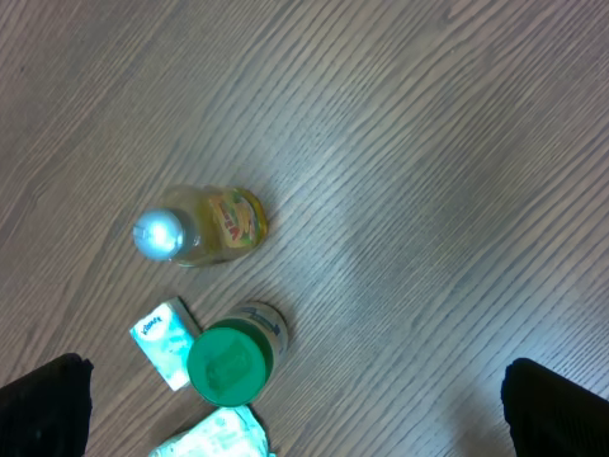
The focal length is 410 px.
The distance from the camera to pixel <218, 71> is 394 mm.
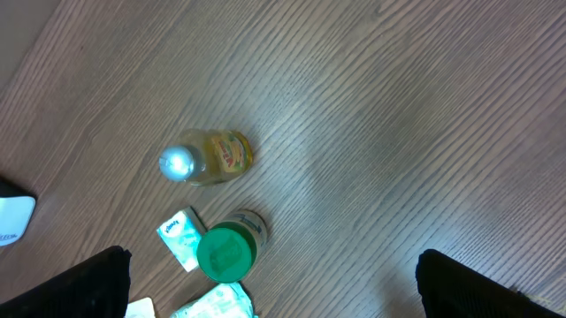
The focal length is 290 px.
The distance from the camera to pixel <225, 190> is 407 mm.
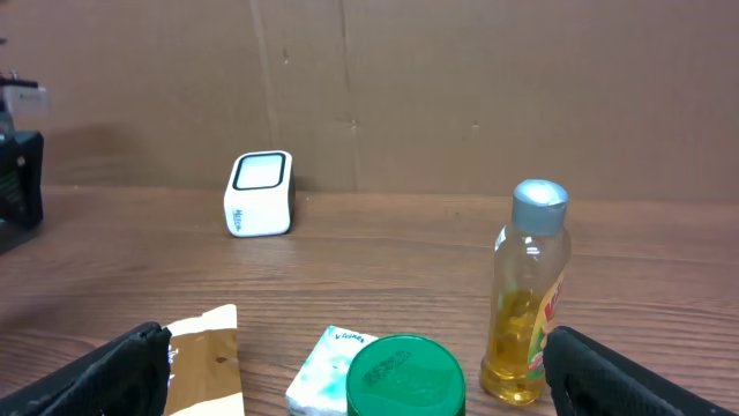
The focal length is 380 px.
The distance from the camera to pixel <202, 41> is 606 mm.
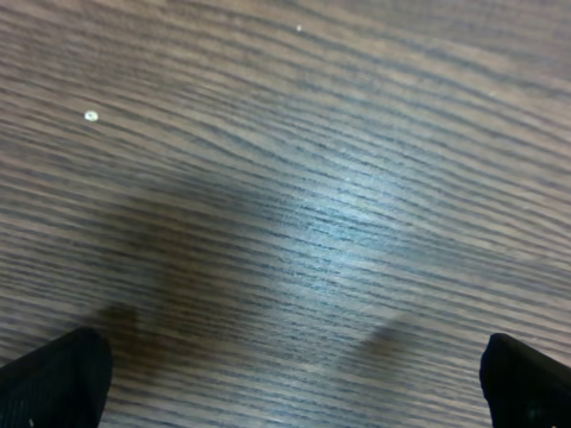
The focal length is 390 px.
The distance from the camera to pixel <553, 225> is 139 mm.
